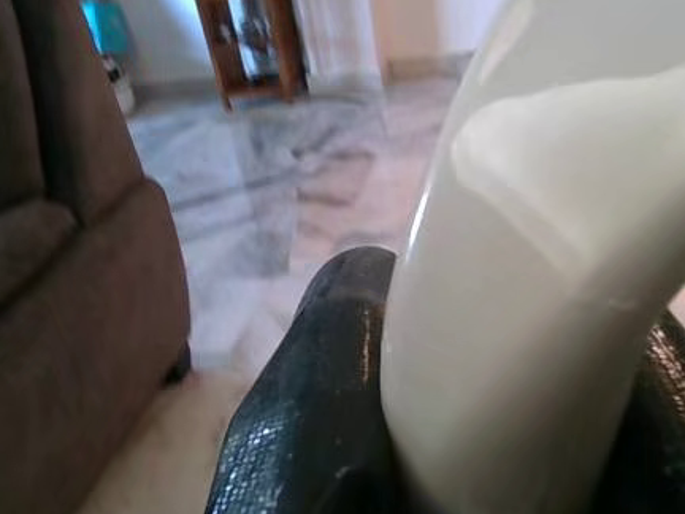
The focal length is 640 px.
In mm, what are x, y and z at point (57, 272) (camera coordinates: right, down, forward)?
(-405, 21, 923)

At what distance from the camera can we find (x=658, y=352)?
0.063 m

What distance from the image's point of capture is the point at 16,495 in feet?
2.865

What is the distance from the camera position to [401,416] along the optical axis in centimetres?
5.9

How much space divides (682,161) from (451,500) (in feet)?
0.120

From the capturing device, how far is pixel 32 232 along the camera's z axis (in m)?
0.901

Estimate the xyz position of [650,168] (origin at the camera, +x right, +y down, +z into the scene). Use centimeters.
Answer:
(2.7, -0.8, 5.6)

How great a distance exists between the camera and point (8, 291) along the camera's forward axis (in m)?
0.855

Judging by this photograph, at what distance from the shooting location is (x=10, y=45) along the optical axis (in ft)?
2.909

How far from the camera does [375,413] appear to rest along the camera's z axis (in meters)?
0.059

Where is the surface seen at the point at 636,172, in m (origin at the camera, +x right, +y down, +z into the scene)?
(0.026, -0.008, 0.057)

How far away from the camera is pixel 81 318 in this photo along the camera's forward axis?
0.957m

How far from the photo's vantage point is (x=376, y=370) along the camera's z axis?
0.062 metres
